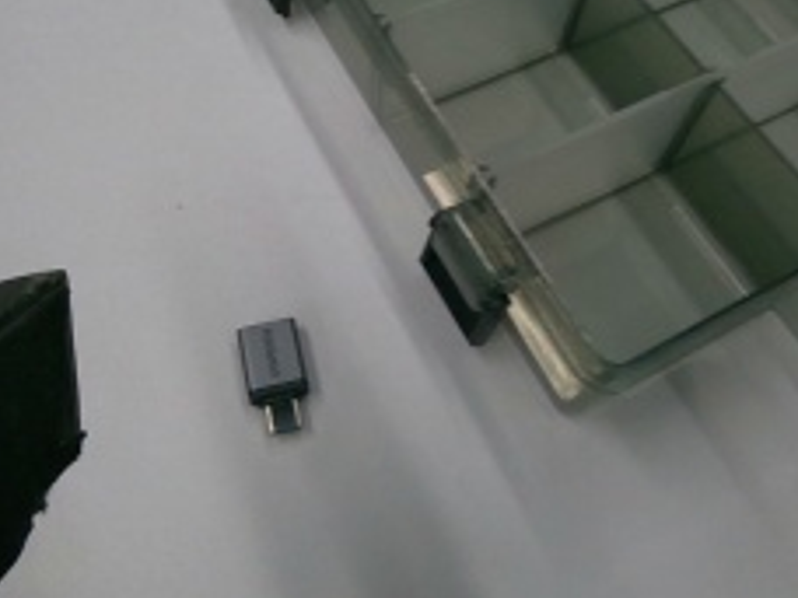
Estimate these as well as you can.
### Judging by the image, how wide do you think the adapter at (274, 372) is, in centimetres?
1.4 cm

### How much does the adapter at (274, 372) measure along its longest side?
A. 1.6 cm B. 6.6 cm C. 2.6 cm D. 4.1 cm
C. 2.6 cm

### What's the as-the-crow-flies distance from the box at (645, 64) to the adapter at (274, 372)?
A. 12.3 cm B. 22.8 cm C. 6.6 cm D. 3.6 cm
A. 12.3 cm

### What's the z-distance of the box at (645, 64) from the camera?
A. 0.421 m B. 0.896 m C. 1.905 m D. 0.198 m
D. 0.198 m

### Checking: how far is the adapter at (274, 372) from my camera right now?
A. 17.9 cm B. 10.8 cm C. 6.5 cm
A. 17.9 cm

